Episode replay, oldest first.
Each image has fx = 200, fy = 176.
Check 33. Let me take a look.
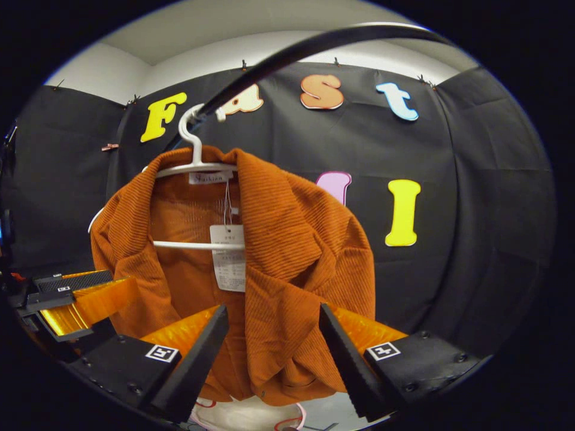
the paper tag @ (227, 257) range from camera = 21cm
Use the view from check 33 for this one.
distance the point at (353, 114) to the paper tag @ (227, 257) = 82cm
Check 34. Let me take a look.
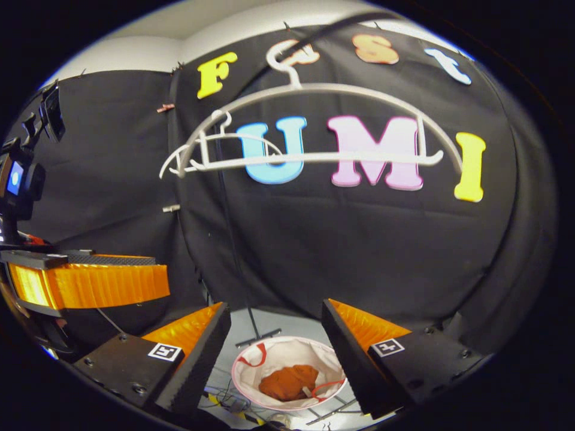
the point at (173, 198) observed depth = 96cm
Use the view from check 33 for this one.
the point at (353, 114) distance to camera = 69cm
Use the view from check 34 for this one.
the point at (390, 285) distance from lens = 71cm
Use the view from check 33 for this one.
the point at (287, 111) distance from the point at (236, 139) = 26cm
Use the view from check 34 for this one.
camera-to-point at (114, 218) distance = 66cm
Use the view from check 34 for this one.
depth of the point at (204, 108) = 77cm
